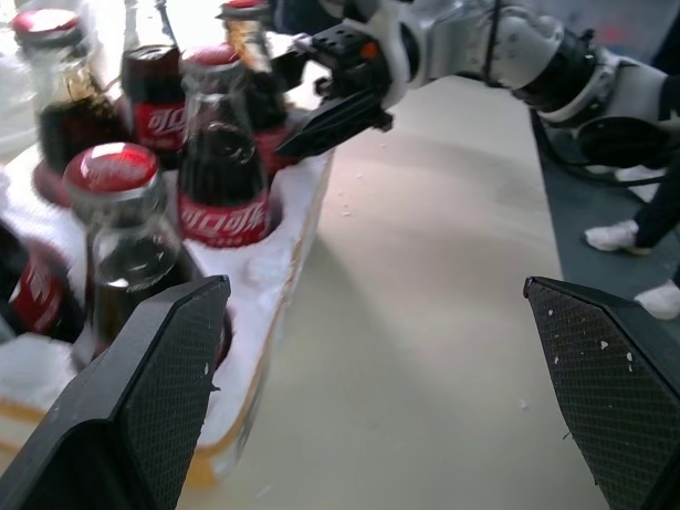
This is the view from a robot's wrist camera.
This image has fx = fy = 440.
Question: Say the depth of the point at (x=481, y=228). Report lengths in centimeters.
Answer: I'd say 42 centimeters.

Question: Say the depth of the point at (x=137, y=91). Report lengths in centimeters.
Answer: I'd say 27 centimeters.

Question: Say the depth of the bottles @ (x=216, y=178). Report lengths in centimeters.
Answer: I'd say 22 centimeters.

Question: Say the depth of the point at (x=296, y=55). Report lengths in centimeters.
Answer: I'd say 30 centimeters.

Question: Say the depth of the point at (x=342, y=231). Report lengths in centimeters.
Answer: I'd say 39 centimeters.

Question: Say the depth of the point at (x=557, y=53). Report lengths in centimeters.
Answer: I'd say 33 centimeters.

